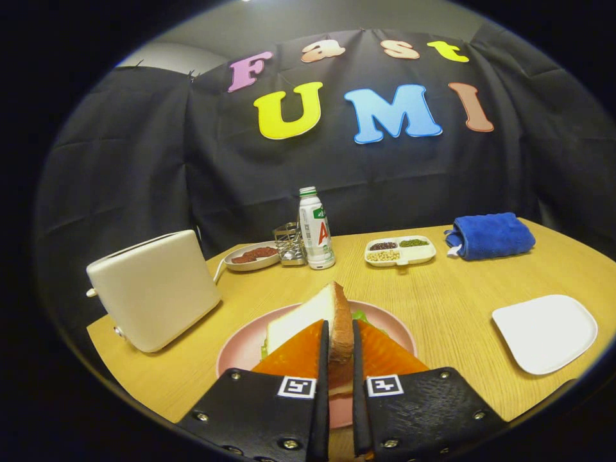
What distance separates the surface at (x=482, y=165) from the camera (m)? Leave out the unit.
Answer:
0.532
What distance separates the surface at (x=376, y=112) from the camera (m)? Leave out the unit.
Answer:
0.605
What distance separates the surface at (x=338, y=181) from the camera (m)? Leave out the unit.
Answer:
0.711
